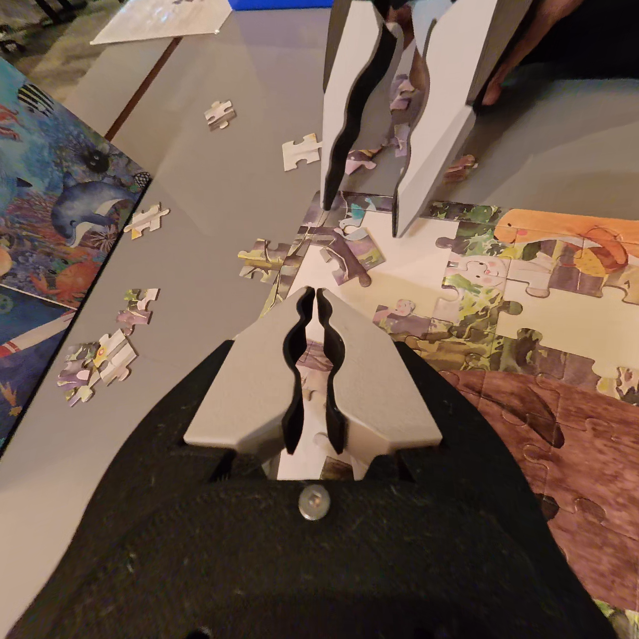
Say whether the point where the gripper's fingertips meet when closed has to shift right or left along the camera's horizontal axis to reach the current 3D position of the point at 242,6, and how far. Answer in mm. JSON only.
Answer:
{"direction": "left", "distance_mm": 100}

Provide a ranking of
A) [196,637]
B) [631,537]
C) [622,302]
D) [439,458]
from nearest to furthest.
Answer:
[196,637]
[439,458]
[631,537]
[622,302]

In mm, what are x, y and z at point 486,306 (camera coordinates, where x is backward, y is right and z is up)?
(-150, 93, 7)

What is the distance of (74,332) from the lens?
0.756ft

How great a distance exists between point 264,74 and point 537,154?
281 millimetres

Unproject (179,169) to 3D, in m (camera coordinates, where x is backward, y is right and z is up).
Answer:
(-0.271, -0.142, 0.152)

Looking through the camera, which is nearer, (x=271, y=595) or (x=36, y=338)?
(x=271, y=595)

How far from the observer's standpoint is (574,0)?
126 mm

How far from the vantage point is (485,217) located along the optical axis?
16.8cm

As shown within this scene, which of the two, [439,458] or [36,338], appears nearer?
[439,458]

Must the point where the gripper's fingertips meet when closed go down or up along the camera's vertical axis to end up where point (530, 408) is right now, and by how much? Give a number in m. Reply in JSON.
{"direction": "down", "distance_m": 0.057}

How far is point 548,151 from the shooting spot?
0.562ft

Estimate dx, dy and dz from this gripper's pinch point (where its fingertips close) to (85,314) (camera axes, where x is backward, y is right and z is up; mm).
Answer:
(-82, -204, -10)

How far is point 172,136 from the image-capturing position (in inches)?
11.63

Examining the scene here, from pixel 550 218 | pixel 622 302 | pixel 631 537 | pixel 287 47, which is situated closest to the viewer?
pixel 631 537

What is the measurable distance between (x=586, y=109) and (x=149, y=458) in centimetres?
29.2

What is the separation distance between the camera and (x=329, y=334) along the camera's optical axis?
0.348 ft

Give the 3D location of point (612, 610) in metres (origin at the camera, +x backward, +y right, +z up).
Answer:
(-0.100, 0.110, -0.109)

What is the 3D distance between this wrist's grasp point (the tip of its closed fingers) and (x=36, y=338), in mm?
238

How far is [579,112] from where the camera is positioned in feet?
0.573

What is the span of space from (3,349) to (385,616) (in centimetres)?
29.8

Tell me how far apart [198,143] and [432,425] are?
0.333 m

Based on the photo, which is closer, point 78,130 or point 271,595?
point 271,595

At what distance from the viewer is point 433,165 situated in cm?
13.6

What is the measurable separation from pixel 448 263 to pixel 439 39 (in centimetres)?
10.4

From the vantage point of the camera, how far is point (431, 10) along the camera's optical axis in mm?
132

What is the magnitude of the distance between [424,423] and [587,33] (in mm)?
269
